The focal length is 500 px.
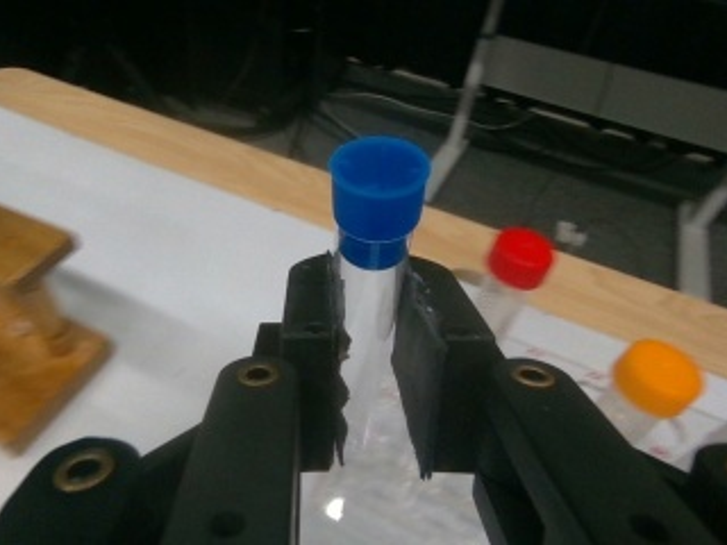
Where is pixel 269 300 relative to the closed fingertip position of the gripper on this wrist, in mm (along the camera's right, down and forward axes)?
(-57, 11, 191)

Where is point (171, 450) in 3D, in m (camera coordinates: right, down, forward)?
(-0.026, 0.024, 0.064)

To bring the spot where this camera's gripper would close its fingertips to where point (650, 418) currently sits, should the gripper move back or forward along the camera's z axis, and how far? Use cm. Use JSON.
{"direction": "forward", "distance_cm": 4.0}

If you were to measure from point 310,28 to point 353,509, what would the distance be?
155.1cm

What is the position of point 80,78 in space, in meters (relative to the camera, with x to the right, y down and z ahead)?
(-0.812, -0.559, 1.341)

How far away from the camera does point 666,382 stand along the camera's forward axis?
14.5 cm

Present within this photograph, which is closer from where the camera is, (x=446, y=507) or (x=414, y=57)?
(x=446, y=507)

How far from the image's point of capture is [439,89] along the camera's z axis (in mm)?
2086

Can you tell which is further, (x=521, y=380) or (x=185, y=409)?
(x=185, y=409)

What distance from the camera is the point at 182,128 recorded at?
473 millimetres

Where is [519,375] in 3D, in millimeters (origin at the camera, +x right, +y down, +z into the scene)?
(23, 15, 75)

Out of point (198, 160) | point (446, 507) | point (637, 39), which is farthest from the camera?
point (637, 39)

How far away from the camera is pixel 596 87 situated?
4.829 feet

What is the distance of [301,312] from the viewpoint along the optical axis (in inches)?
3.22

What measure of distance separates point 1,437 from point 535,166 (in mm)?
1745

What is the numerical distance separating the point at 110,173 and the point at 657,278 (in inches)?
55.53

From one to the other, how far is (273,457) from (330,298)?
0.036m

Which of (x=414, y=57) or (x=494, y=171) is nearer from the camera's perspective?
(x=494, y=171)

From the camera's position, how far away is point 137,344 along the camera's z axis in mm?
266

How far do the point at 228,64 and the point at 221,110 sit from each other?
155 mm

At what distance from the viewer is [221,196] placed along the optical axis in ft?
1.213

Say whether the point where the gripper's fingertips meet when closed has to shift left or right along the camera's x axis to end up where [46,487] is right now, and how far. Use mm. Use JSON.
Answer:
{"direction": "left", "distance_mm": 33}

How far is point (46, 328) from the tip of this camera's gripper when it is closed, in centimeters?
18.4

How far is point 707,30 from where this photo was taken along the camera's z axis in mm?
1423

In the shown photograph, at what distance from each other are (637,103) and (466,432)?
64.78 inches

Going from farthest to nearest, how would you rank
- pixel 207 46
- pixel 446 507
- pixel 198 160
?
pixel 207 46 > pixel 198 160 > pixel 446 507

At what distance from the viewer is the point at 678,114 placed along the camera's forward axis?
1.440m
